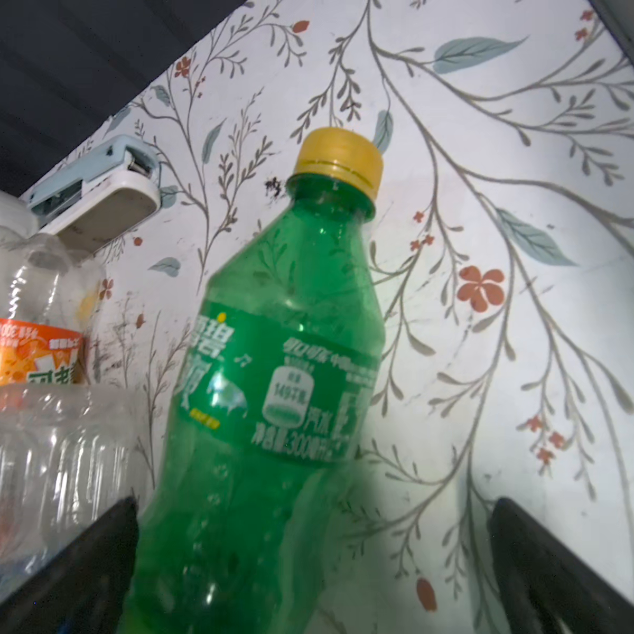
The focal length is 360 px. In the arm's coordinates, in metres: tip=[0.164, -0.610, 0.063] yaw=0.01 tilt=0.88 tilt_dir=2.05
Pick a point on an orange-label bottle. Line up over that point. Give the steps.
Orange-label bottle: pixel (0, 351)
Going straight down, the gripper lands at: (311, 522)
Gap right in the picture ≈ -0.166 m
Gap up in the picture ≈ 0.058 m
Picture right, in the arm's axes = (cos(yaw), sin(yaw)) = (cos(0.01), sin(0.01)) = (1.000, 0.010)
Picture up, in the arm's axes = (-sin(yaw), cos(yaw)) = (-0.010, 1.000)
Move = gap right · picture right + gap up · picture up = -0.166 · (1.000, 0.010) + 0.058 · (-0.010, 1.000) = (-0.167, 0.056) m
New position = tip + move = (0.164, -0.610) + (-0.167, 0.056) = (-0.003, -0.554) m
Distance to move = √((-0.167)² + 0.056²) = 0.176 m
Lined up already (within 0.02 m)? 0.176 ≥ 0.02, so no
